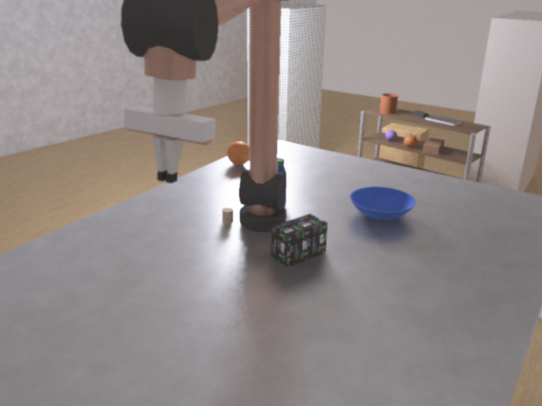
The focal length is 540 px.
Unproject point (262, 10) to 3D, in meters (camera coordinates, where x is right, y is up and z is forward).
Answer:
(-0.019, 0.417, 1.171)

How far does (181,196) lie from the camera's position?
155.2 cm

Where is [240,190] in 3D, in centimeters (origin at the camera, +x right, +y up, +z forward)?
(-7.5, 3.2, 133.9)

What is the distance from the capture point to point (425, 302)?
1.083 meters

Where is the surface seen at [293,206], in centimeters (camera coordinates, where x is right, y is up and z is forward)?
(6.3, -0.9, 150.3)

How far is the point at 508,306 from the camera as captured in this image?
1.071m

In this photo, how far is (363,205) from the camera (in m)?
1.490

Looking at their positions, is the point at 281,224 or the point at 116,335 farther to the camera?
the point at 281,224

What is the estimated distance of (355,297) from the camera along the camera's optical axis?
1.095 metres

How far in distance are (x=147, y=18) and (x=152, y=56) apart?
5.0 centimetres

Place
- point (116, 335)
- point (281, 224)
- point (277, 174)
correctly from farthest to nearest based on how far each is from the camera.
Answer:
1. point (277, 174)
2. point (281, 224)
3. point (116, 335)

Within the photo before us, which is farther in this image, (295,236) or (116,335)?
(295,236)

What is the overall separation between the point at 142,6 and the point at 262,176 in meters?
0.665

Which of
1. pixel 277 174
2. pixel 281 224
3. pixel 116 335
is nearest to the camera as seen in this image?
pixel 116 335

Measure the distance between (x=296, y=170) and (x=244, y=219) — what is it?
0.456 meters

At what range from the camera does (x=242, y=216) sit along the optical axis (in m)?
1.365

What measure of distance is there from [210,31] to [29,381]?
24.05 inches

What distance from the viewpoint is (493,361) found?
92.1 centimetres

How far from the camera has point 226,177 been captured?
1.694 metres

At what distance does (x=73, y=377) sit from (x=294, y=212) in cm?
74.7

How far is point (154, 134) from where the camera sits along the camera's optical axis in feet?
2.600

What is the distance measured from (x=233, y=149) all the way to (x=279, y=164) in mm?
350
